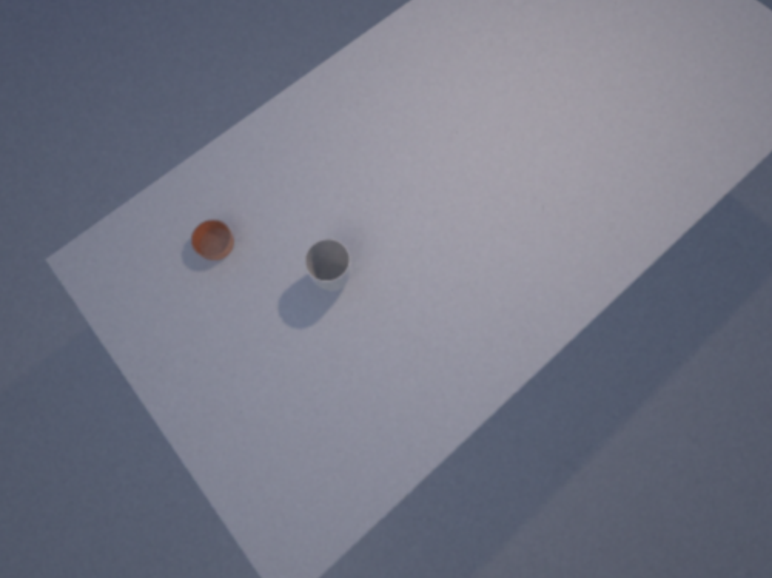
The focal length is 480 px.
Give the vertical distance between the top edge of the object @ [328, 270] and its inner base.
6.5cm.

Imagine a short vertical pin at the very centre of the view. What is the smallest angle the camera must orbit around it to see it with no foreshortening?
74 degrees.

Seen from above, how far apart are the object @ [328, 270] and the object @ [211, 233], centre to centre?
16.6cm.

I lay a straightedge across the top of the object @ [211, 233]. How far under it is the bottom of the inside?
2.1cm.

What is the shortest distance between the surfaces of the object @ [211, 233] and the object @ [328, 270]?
11.4cm.

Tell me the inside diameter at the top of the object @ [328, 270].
5.1cm.

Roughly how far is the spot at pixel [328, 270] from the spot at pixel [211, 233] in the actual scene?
17.0cm.

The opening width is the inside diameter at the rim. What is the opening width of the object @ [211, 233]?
4.9cm.

